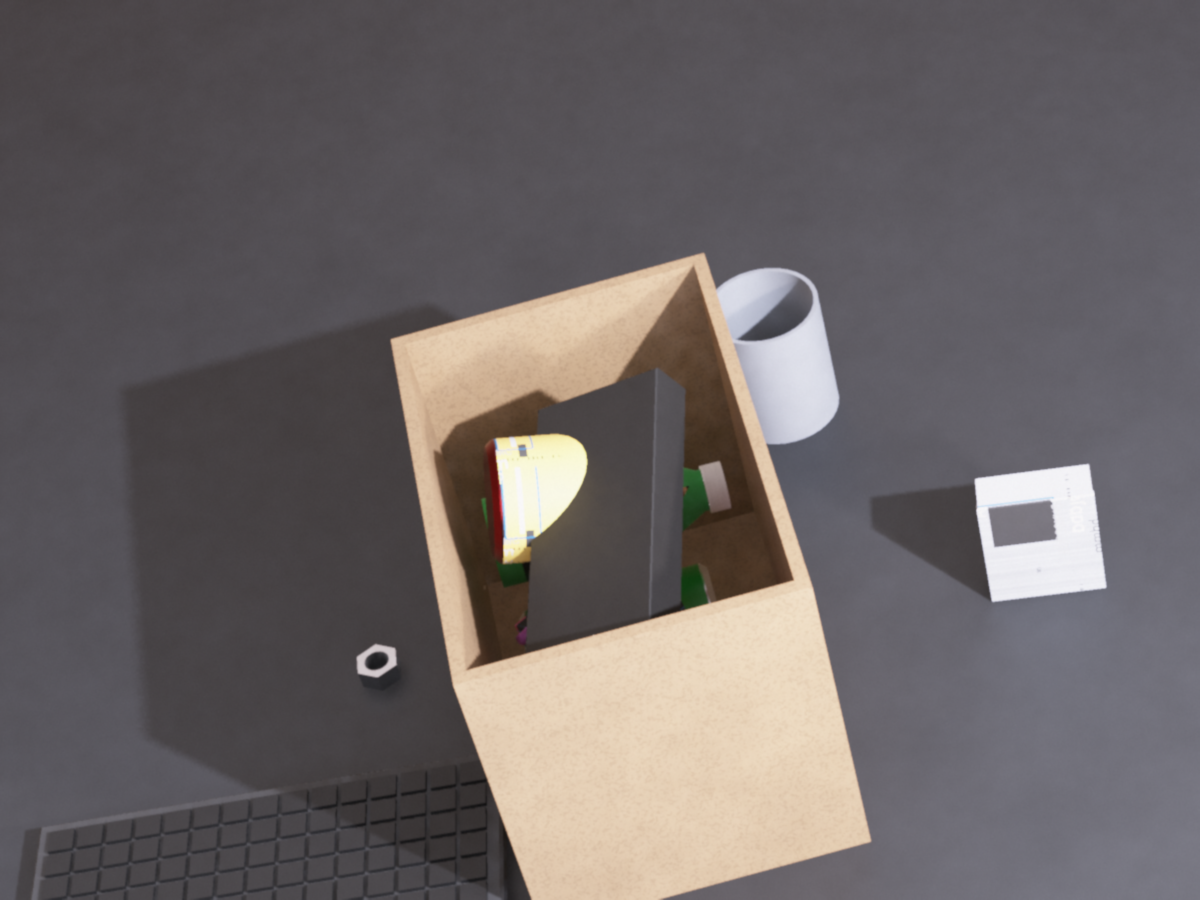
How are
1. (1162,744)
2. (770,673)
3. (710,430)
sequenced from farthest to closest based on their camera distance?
(710,430) > (1162,744) > (770,673)

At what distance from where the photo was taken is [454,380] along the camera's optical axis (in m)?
1.775

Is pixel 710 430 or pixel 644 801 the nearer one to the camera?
pixel 644 801

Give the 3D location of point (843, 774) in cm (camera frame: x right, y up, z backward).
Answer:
(14.0, -18.6, -163.4)

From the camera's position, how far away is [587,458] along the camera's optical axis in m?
1.661

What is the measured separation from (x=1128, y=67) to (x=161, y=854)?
94.6 centimetres

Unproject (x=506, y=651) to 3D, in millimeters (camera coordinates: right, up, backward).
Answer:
(-61, -131, -1847)

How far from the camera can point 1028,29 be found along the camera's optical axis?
7.275 feet

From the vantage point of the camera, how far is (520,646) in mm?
1848

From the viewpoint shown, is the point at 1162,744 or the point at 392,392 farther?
the point at 392,392

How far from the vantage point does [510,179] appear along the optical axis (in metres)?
2.218

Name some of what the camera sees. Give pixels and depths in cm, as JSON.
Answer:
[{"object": "mug", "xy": [785, 361], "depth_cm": 188.9}]

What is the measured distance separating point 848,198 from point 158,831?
27.95 inches

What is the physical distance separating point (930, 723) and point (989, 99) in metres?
0.618

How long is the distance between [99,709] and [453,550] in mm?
340

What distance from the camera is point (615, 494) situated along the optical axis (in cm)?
163.4

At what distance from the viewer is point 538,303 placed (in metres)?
1.751

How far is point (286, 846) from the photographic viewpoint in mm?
1747
